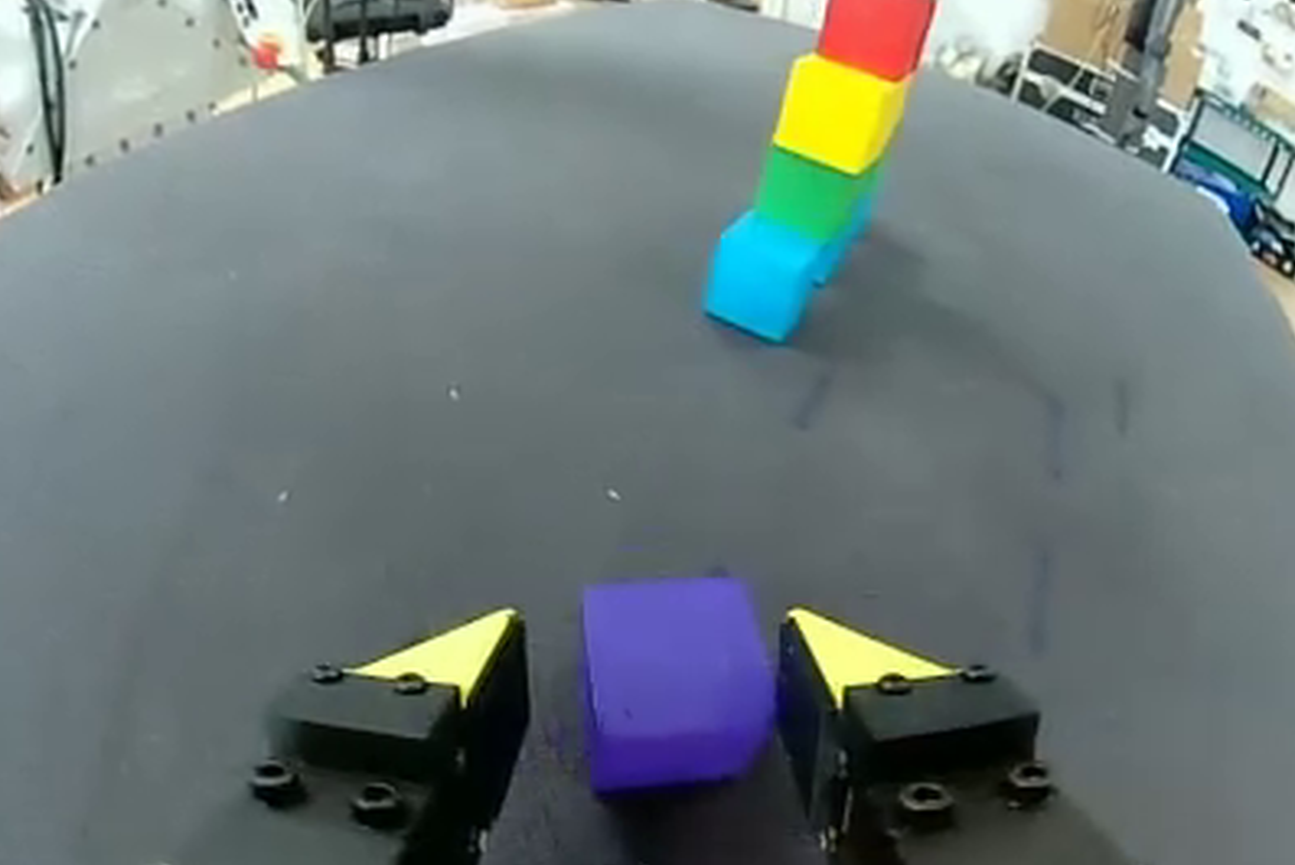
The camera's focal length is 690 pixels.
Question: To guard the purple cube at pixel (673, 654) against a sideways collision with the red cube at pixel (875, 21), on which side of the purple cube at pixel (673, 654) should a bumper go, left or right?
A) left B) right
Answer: B

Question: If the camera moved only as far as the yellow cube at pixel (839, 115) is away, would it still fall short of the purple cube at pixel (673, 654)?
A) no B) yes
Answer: A

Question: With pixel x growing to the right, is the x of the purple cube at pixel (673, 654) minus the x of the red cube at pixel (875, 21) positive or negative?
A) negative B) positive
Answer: A

